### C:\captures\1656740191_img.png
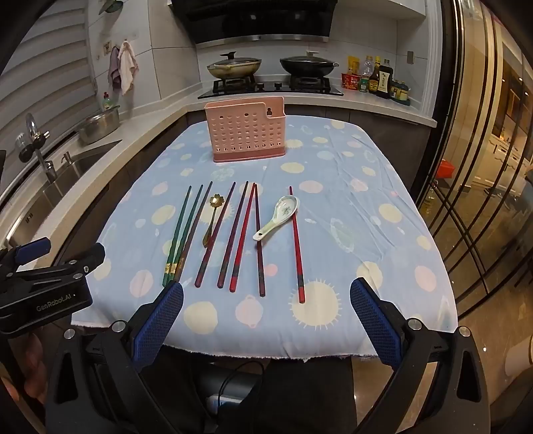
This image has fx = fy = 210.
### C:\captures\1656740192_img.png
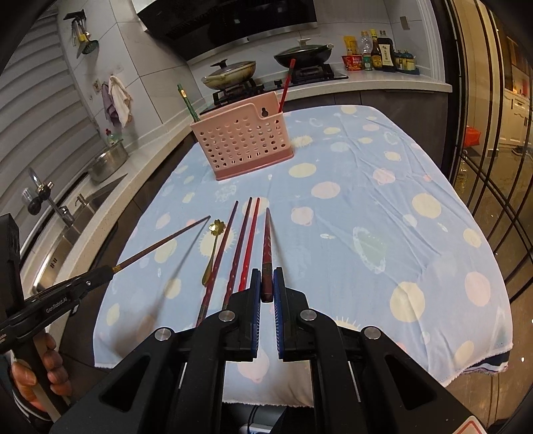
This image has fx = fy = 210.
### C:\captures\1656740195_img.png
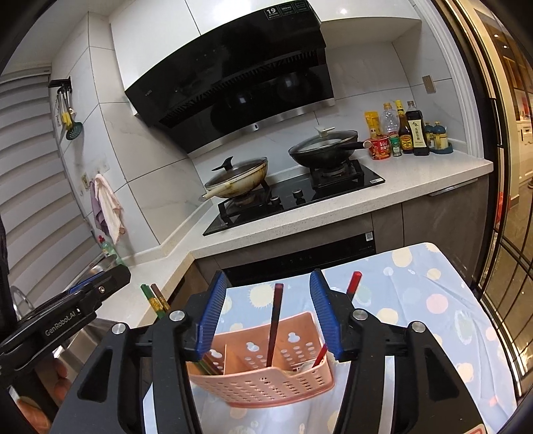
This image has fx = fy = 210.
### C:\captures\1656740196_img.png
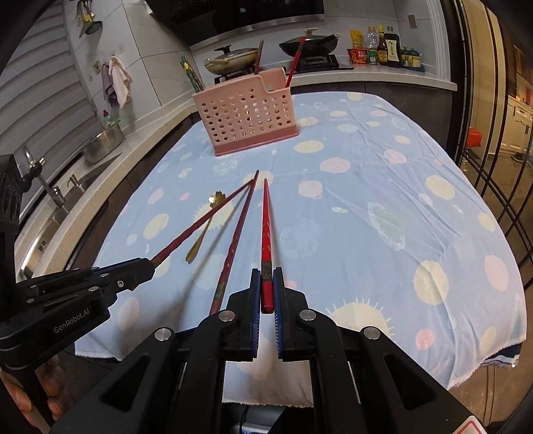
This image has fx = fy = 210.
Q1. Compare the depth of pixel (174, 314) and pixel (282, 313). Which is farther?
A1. pixel (174, 314)

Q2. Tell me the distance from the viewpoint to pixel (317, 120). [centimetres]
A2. 43.7

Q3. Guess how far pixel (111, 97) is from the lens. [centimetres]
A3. 68.1

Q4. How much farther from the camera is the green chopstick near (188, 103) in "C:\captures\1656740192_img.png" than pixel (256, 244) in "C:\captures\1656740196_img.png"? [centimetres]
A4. 14.6

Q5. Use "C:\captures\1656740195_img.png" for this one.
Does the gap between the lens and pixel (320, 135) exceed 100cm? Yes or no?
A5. No.

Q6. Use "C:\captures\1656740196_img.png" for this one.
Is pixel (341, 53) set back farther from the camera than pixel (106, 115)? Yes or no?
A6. Yes.

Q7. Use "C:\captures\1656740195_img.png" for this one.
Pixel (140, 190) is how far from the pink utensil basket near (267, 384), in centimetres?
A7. 84.6

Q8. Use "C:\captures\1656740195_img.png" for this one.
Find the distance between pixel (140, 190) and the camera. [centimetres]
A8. 75.1

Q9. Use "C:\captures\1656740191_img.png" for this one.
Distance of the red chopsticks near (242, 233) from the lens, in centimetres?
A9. 33.1

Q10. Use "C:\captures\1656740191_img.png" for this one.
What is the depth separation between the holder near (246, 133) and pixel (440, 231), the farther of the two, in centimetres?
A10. 42.2

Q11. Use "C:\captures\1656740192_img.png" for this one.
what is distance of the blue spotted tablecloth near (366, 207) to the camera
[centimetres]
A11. 28.2

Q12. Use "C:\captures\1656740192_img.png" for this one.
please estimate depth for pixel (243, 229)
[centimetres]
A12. 32.5

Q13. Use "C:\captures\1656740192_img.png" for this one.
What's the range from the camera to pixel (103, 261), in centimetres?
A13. 41.2

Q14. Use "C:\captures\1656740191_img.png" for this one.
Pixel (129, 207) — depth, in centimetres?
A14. 39.5

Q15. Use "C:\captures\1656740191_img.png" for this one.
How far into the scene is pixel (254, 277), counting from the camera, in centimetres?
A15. 27.9

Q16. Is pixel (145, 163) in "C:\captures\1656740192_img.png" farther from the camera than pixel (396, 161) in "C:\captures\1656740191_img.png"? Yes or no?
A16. No.

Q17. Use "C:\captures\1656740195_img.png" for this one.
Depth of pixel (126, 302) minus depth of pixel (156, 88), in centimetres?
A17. -11.1

